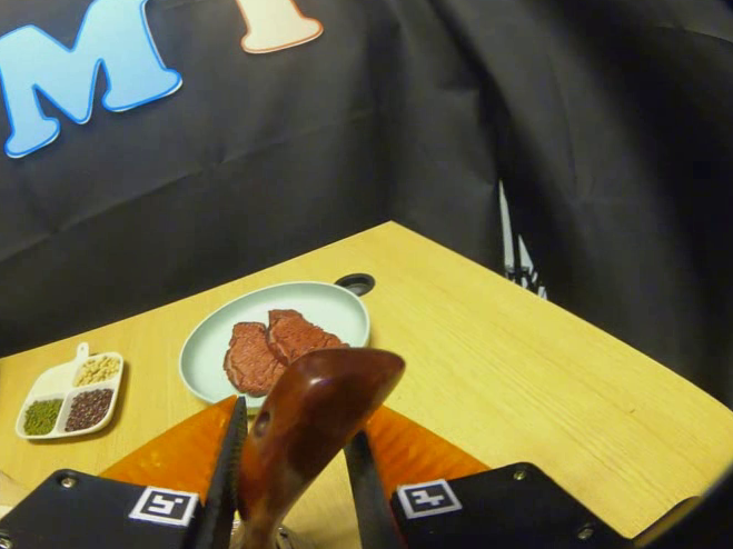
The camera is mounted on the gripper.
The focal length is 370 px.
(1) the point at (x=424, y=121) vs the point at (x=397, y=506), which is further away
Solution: the point at (x=424, y=121)
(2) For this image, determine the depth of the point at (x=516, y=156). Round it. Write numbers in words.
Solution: twenty-three inches
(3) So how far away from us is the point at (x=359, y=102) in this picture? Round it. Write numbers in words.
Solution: twenty-two inches
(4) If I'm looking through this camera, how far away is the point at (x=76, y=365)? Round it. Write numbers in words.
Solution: thirteen inches
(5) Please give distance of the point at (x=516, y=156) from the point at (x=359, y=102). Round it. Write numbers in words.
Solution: twelve inches
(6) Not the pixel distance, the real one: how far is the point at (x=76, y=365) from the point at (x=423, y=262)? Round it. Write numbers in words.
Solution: nineteen inches
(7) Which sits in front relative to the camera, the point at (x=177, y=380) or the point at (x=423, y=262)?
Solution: the point at (x=177, y=380)
